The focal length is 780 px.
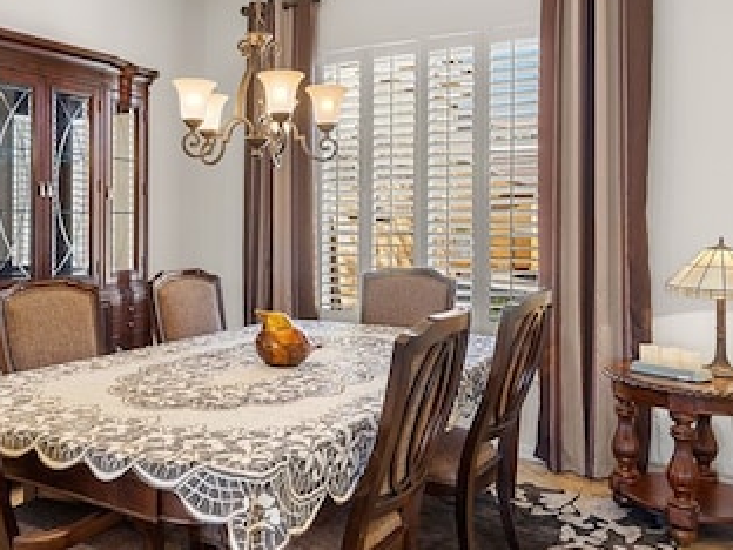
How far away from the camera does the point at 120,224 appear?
407 centimetres

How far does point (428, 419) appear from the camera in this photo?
7.03 feet

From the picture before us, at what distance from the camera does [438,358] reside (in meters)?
2.03

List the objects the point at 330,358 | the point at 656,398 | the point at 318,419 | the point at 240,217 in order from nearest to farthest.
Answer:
the point at 318,419
the point at 330,358
the point at 656,398
the point at 240,217

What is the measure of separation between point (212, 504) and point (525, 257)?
293cm

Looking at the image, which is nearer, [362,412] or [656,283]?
[362,412]

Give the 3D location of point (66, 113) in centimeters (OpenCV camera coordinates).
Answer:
(-148, -80, 364)

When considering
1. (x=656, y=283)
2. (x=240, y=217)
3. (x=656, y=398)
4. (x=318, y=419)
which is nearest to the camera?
(x=318, y=419)

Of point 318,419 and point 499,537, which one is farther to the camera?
point 499,537

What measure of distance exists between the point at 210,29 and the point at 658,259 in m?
3.13

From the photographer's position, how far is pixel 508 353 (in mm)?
2581

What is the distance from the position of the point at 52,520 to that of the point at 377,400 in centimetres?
91

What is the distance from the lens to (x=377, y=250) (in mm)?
4603

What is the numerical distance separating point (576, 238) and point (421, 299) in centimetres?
86

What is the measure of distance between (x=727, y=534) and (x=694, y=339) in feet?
2.97

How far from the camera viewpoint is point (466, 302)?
4398 mm

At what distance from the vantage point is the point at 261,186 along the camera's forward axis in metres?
4.75

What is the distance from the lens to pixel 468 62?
4.32m

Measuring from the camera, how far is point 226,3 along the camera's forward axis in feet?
16.7

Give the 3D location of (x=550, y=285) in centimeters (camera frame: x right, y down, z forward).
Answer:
(88, 4, 404)

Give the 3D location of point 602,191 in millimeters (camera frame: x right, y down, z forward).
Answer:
(1091, -404, 3897)

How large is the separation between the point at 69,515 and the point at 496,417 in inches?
57.9
